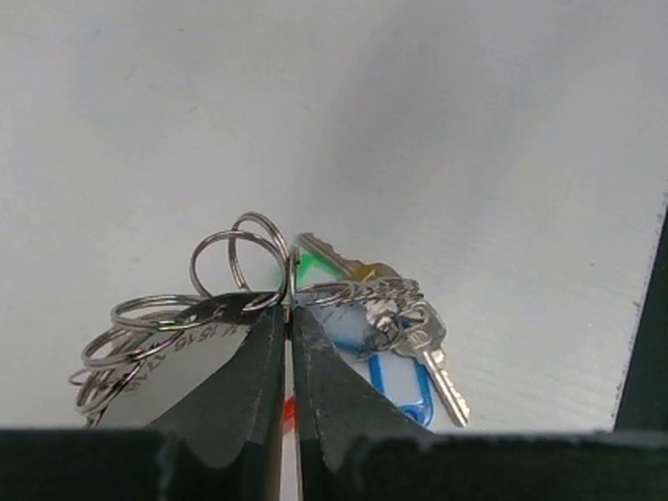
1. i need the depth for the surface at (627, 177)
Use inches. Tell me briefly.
Close to 11.3 inches.
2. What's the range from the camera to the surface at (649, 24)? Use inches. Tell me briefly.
About 12.7 inches from the camera.
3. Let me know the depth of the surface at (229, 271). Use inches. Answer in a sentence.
It's 10.7 inches away.
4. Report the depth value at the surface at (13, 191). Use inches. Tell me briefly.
Somewhere near 11.4 inches.
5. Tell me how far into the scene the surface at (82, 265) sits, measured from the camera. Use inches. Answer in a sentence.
I'd estimate 10.8 inches.
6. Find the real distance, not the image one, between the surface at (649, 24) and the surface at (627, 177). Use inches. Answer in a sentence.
It comes to 3.7 inches.
